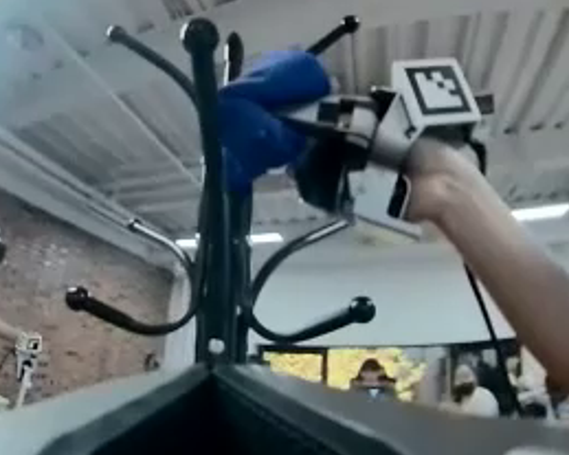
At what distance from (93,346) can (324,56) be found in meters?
3.340

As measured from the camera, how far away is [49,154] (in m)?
2.542

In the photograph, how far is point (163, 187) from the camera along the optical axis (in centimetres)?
287.6

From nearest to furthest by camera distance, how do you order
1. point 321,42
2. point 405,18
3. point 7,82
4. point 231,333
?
point 231,333
point 321,42
point 405,18
point 7,82

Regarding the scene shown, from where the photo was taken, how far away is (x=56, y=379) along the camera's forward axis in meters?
2.419

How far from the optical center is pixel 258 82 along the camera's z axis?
264mm

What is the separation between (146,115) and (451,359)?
13.730ft

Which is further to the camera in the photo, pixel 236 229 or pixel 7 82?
pixel 7 82

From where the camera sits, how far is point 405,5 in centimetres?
130.9

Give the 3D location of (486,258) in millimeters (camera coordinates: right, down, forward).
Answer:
(165, 26, 265)

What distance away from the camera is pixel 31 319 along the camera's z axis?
7.329 ft

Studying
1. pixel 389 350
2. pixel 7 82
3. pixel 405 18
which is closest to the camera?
pixel 405 18

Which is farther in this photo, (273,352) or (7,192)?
(273,352)

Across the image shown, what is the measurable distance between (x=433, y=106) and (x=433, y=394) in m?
4.359

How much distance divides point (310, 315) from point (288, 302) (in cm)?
32.0

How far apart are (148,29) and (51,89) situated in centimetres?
75.4

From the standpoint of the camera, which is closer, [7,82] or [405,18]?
[405,18]

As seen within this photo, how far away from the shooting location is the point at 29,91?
168.9 centimetres

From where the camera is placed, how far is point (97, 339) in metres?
3.040

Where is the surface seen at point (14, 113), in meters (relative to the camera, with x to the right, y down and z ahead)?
(-1.787, -0.782, 1.673)

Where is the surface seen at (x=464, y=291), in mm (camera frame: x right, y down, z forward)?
(2213, 775, 4019)

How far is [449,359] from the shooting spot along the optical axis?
384.3cm

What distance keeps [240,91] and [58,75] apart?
6.984 ft
